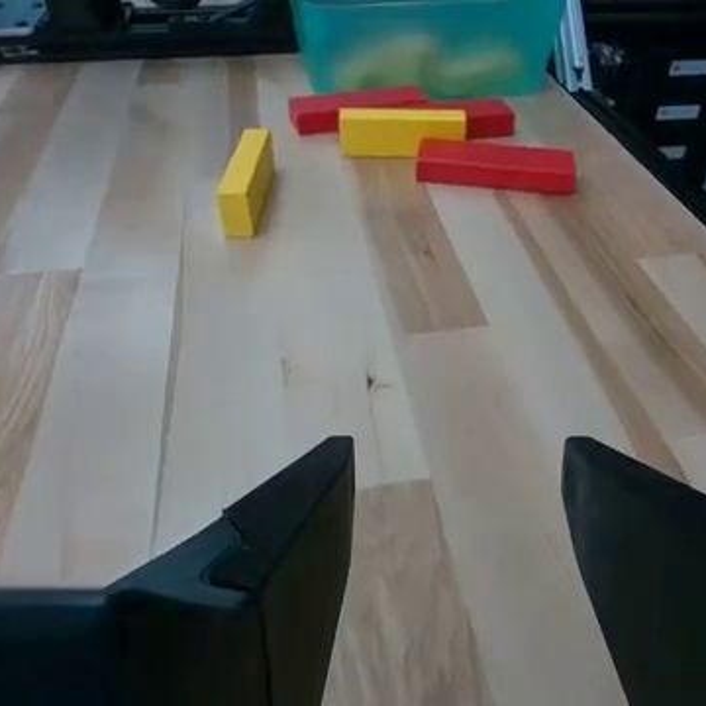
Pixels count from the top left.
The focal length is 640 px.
For the gripper to distance itself from the yellow block at 383,130, does it need to move left or right?
right
How should the gripper move sideways to line up with the red block at 487,165: to the left or to the right?
right
